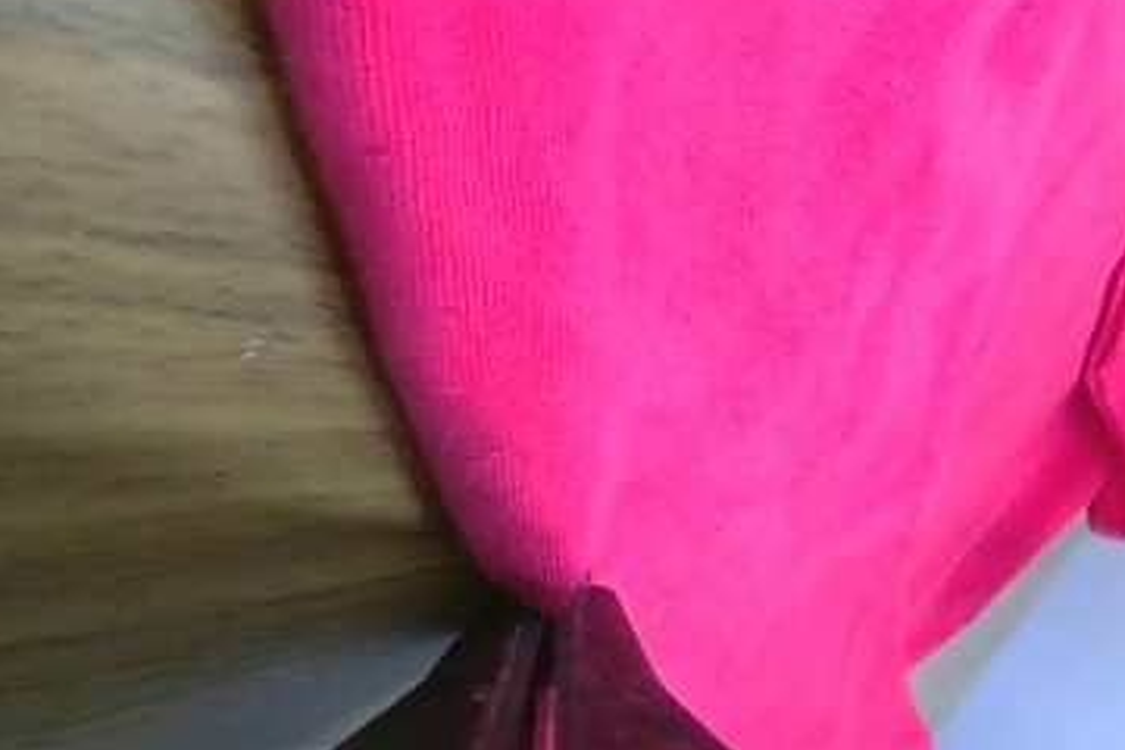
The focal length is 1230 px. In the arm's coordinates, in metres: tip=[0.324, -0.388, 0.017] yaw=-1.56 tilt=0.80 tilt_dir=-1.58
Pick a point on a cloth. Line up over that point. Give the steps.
Cloth: at (817, 98)
Spot straight below the gripper: (547, 604)
Gap right in the image: about 0.041 m
Gap up in the image: about 0.053 m
Image right, in the arm's axes = (cos(yaw), sin(yaw)) = (cos(-1.56), sin(-1.56)) = (0.011, -1.000)
Image up, in the arm's axes = (-sin(yaw), cos(yaw)) = (1.000, 0.011)
Move = gap right * image right + gap up * image up = 0.041 * (0.011, -1.000) + 0.053 * (1.000, 0.011) = (0.053, -0.040) m
New position = tip + move = (0.324, -0.388) + (0.053, -0.040) = (0.377, -0.428) m
Length of the move = sqrt(0.053^2 + (-0.040)^2) = 0.066 m
Lined up to begin with (within 0.02 m)? 0.066 >= 0.02, so no
